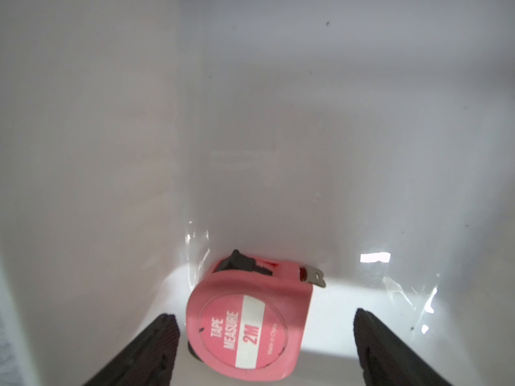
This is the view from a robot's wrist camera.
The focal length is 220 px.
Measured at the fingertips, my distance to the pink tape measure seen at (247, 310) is 1 centimeter.
